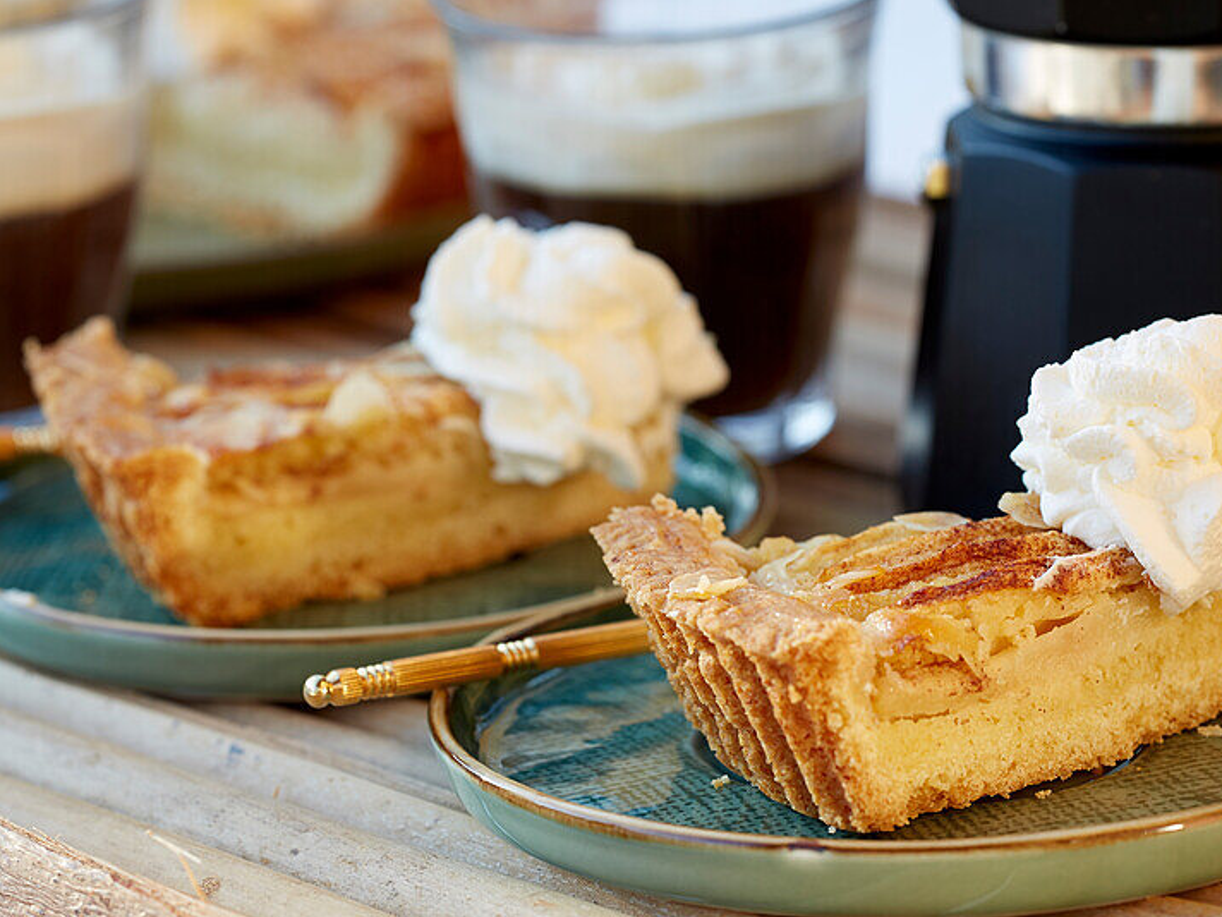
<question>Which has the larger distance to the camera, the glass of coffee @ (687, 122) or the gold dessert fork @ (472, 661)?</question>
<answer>The glass of coffee lies farther out.</answer>
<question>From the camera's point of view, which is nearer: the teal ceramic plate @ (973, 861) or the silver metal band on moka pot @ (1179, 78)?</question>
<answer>Pretty sure it's the teal ceramic plate.</answer>
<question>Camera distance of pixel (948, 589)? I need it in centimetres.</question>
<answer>48.4 cm.</answer>
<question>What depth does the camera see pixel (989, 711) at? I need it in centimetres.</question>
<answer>48.3 cm from the camera.</answer>
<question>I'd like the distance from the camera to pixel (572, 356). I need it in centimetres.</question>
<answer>Approximately 58.0 cm.</answer>
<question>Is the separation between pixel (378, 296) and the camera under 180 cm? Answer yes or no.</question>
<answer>Yes.</answer>
